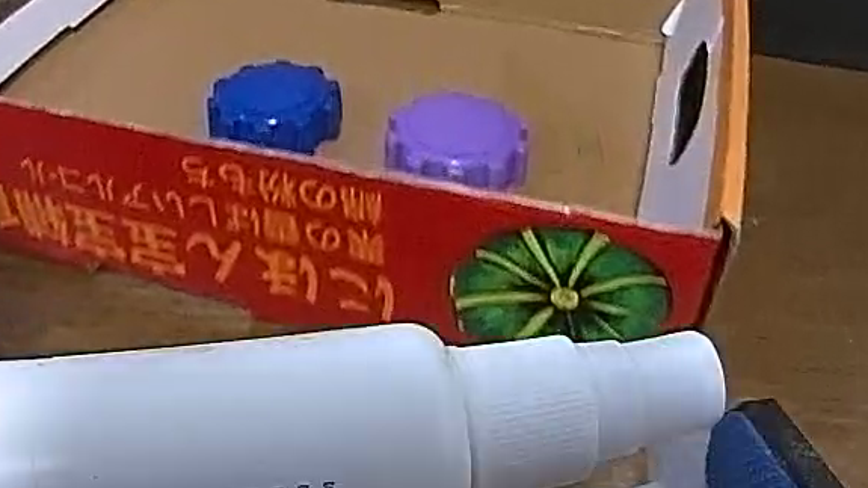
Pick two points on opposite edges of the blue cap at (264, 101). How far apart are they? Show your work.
Real size ~ 5.3 cm
Endpoints: (208, 93), (341, 114)
Size in pixels = sqrt((341 - 208)**2 + (114 - 93)**2) = 135 px
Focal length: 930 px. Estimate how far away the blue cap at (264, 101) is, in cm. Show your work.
Distance = focal length * real size / size in pixels = 930 * 5.3 / 135 = 36.5 cm
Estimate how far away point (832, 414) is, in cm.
24.1
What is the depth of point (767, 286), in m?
0.287
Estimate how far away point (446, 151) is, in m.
0.324
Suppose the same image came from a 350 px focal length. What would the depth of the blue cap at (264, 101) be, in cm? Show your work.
Distance = focal length * real size / size in pixels = 350 * 5.3 / 135 = 13.7 cm
